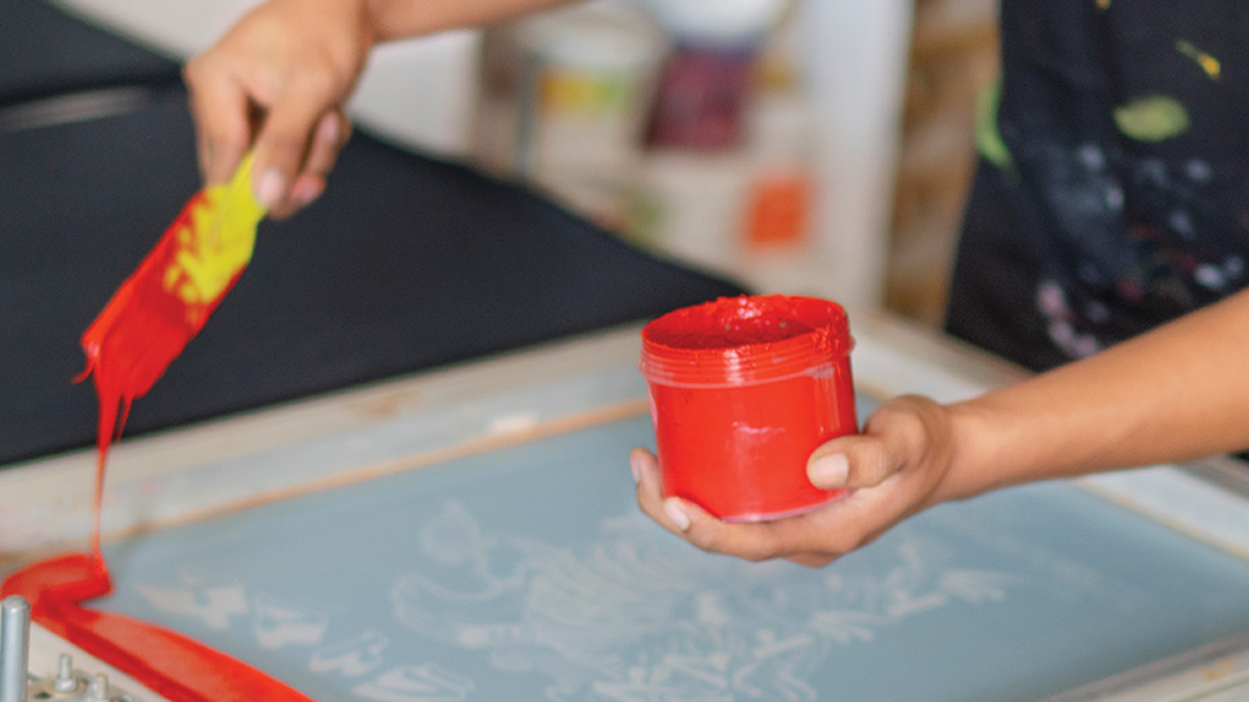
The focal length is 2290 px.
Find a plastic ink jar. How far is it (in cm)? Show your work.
Pixel: (749, 402)
Edges: (718, 514), (777, 295)
Size in the image = √((777 − 718)² + (514 − 295)²) = 227 px
Physical size ≈ 9.7 cm
Distance = focal length × physical size / size in the image = 2290 × 9.7 / 227 = 97.9 cm
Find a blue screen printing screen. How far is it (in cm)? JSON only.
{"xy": [673, 628], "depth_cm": 112.5}
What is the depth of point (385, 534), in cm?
119.8
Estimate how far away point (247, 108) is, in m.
1.218
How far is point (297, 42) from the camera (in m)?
1.221
